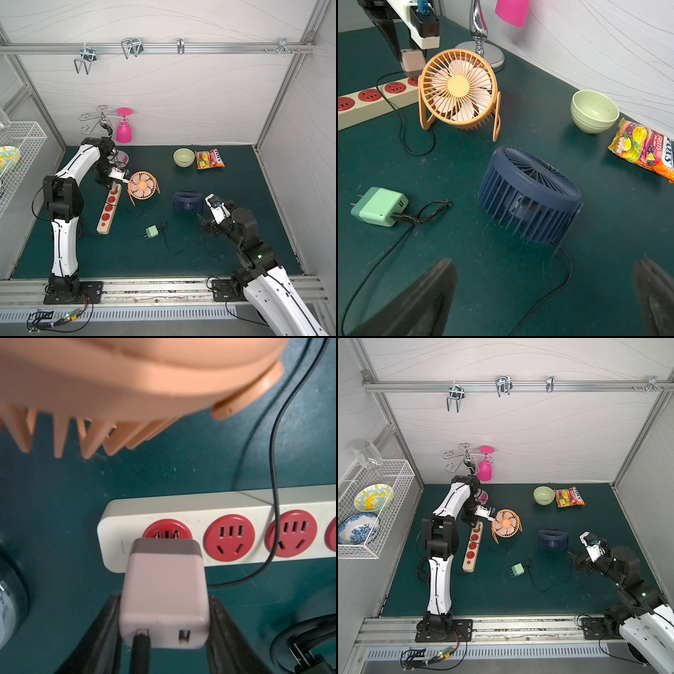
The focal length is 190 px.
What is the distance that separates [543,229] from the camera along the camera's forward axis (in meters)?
0.231

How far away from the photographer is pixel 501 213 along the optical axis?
26.5 centimetres

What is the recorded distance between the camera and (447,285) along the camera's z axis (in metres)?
0.092

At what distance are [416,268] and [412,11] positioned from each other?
36.4 centimetres

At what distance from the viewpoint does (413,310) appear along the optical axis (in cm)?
7.2

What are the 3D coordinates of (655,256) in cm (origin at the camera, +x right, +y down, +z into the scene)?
(25.6, 14.2, 28.3)

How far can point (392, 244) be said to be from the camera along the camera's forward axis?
291 mm

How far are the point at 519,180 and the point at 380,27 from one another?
38.4 centimetres

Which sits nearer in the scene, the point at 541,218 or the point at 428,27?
the point at 541,218

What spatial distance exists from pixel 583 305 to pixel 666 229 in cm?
21.8

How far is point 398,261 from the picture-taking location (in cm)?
27.9

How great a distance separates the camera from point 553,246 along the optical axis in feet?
0.957

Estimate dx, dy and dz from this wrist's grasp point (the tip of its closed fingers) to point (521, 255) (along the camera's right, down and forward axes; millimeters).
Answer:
(3, 72, 191)

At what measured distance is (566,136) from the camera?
1.460ft

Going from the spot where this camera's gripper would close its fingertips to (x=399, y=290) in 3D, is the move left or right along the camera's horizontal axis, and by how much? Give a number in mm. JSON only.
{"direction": "left", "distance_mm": 149}

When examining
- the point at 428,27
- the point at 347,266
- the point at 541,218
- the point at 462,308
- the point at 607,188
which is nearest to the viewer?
the point at 541,218

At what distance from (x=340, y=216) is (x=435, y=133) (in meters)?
0.189

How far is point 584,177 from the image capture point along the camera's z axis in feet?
1.221

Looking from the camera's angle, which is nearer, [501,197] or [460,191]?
[501,197]

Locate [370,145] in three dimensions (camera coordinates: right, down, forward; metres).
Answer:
(-0.237, -0.037, 0.389)

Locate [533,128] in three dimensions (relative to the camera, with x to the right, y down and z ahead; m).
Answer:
(0.069, -0.090, 0.452)

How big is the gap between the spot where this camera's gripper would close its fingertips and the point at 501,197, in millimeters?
152

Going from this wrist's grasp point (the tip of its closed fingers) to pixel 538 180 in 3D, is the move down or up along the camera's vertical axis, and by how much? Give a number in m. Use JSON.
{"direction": "up", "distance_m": 0.035}

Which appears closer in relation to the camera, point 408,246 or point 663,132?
point 408,246

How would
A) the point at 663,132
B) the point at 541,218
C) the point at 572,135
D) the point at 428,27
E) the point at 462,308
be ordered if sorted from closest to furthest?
the point at 541,218
the point at 462,308
the point at 428,27
the point at 572,135
the point at 663,132

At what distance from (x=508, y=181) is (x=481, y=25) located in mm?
494

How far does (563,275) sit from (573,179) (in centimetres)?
17.0
